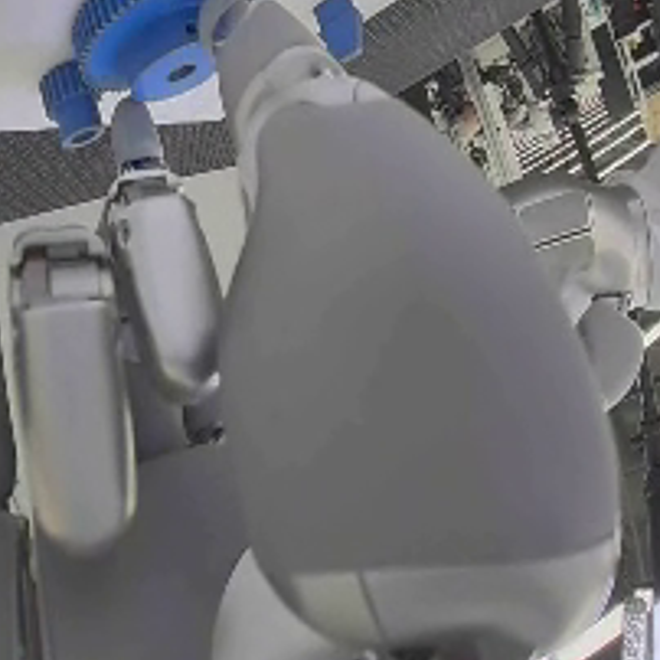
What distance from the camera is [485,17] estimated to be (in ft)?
1.297

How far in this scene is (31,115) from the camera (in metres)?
0.144

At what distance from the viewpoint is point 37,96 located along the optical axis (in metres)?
0.133

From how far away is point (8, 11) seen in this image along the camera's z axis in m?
0.083

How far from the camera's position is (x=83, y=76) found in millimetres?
117

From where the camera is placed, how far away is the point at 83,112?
12.8 centimetres

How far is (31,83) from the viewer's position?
12.3cm

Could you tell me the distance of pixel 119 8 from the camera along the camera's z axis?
0.096 metres
